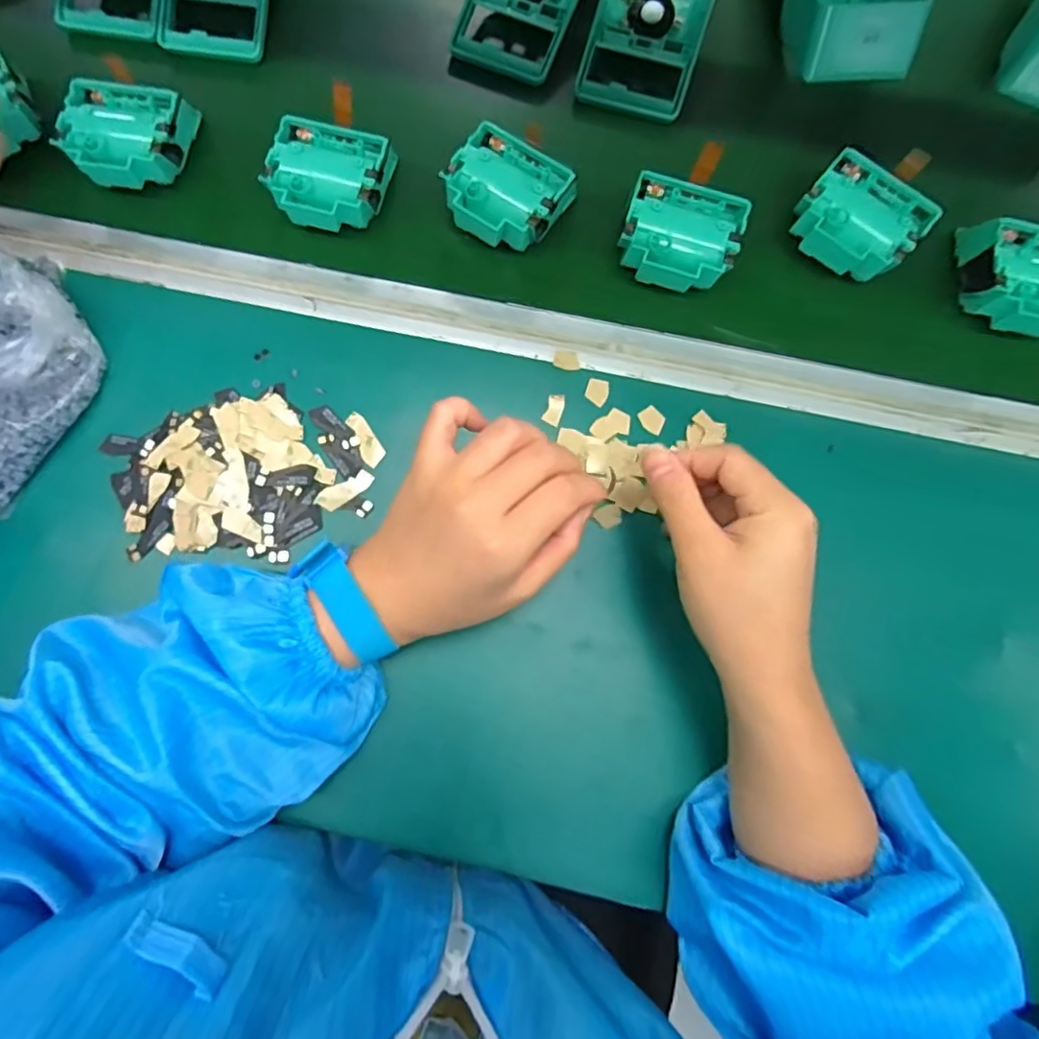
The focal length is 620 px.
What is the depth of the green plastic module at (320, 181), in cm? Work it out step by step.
Edge pixels: (264, 162), (387, 192)
Physical size ≈ 8.7 cm
Size in pixels = √((387 - 264)² + (192 - 162)²) = 127 px
Depth = focal length · physical size / size in pixels = 620 · 8.7 / 127 = 42.5 cm
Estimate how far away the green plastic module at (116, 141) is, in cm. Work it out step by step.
Edge pixels: (53, 134), (197, 134)
Physical size ≈ 10.2 cm
Size in pixels = 197 - 53 = 144 px
Depth = focal length · physical size / size in pixels = 620 · 10.2 / 144 = 43.9 cm
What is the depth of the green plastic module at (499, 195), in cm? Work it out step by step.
Edge pixels: (449, 159), (555, 224)
Physical size ≈ 8.5 cm
Size in pixels = √((555 - 449)² + (224 - 159)²) = 124 px
Depth = focal length · physical size / size in pixels = 620 · 8.5 / 124 = 42.5 cm
